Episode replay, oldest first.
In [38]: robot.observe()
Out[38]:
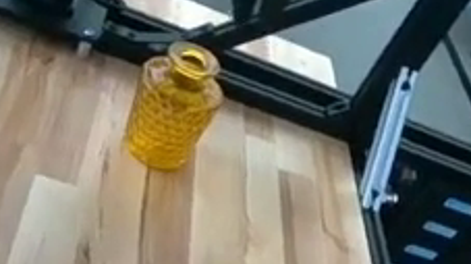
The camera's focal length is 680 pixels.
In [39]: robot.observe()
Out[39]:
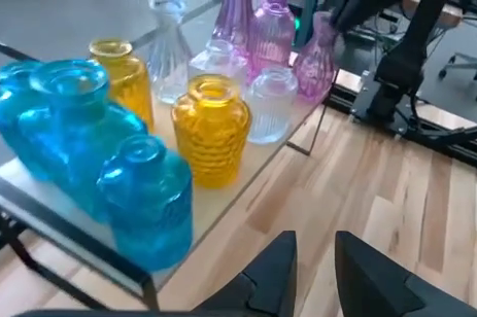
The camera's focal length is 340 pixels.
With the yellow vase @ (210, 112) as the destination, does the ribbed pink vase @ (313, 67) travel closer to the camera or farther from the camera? Closer.
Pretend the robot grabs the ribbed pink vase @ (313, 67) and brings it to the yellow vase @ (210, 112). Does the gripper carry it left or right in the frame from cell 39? Left.
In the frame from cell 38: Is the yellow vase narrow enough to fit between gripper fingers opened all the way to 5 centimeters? Nope.
